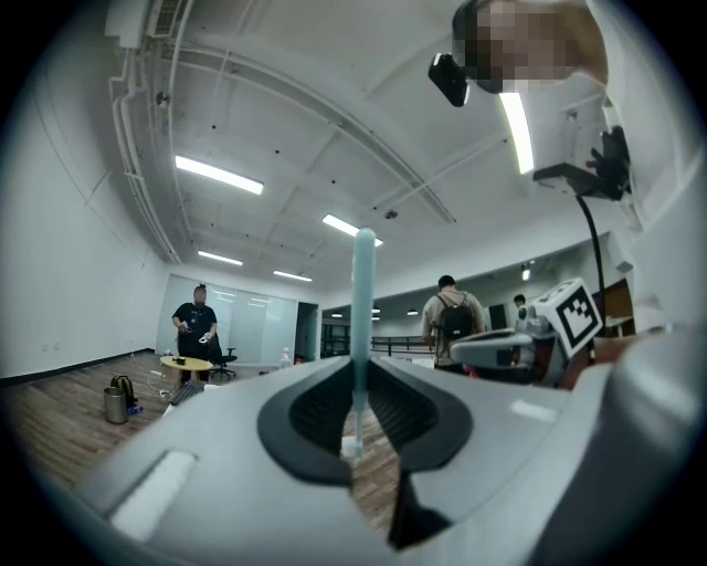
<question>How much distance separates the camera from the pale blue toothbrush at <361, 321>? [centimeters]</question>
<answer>The pale blue toothbrush at <361, 321> has a depth from the camera of 9.7 cm.</answer>
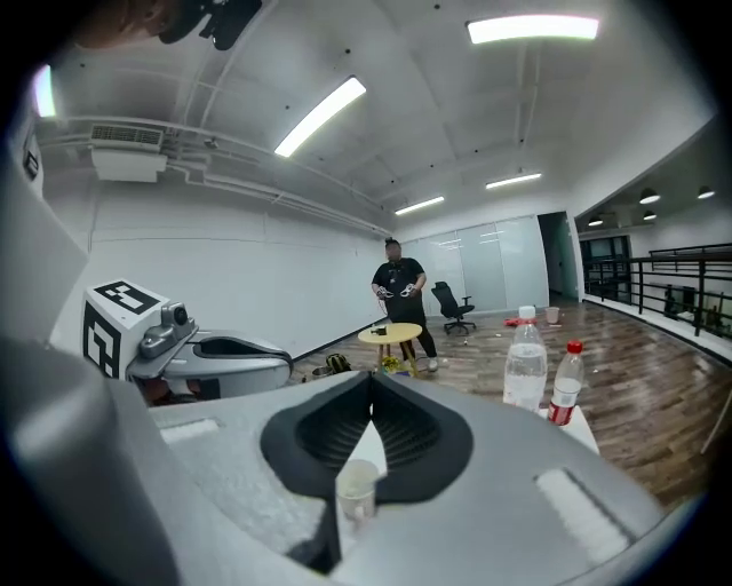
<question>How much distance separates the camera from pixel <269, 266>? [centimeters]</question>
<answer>Pixel <269, 266> has a depth from the camera of 270.5 cm.</answer>
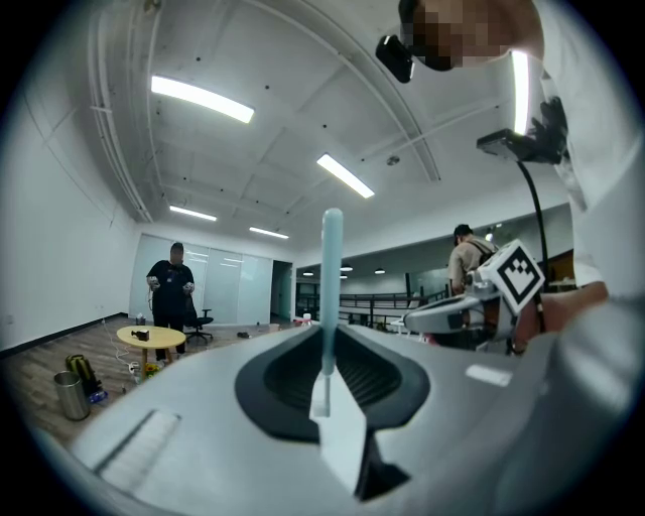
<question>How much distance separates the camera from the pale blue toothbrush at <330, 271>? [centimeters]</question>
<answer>The pale blue toothbrush at <330, 271> has a depth from the camera of 9.5 cm.</answer>
